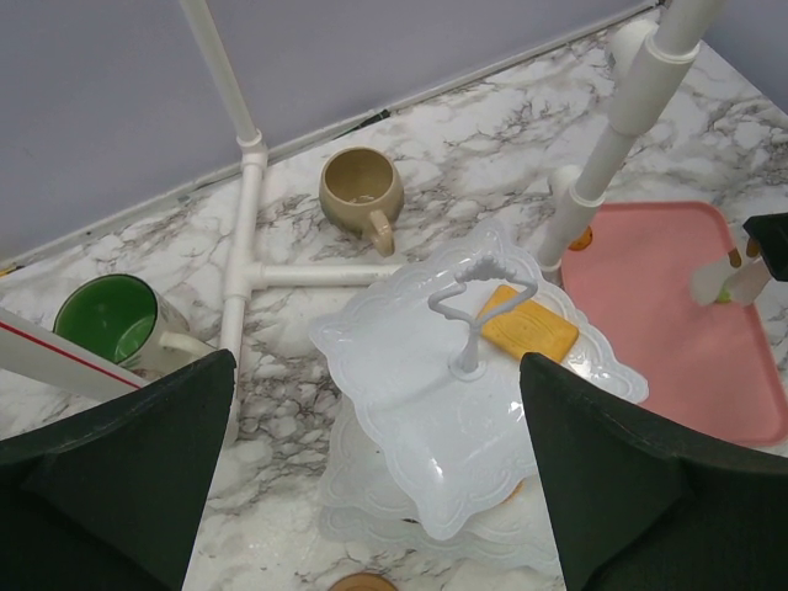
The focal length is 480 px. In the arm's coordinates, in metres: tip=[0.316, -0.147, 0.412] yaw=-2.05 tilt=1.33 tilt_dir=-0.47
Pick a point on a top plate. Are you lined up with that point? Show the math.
Top plate: pixel (450, 434)
Spot straight below the gripper: (389, 442)
Error right in the picture ≈ 0.034 m
Error up in the picture ≈ 0.005 m
Picture right, in the arm's axes = (cos(yaw), sin(yaw)) = (cos(-2.05), sin(-2.05)) = (-0.461, -0.887)
Picture up, in the arm's axes = (-sin(yaw), cos(yaw)) = (0.887, -0.461)
Move = error right * picture right + error up * picture up = 0.034 * (-0.461, -0.887) + 0.005 * (0.887, -0.461) = (-0.011, -0.032) m
New position = tip + move = (0.316, -0.147) + (-0.011, -0.032) = (0.305, -0.179) m
Distance to move = sqrt((-0.011)^2 + (-0.032)^2) = 0.034 m
Lined up (within 0.02 m)? 0.034 >= 0.02, so no
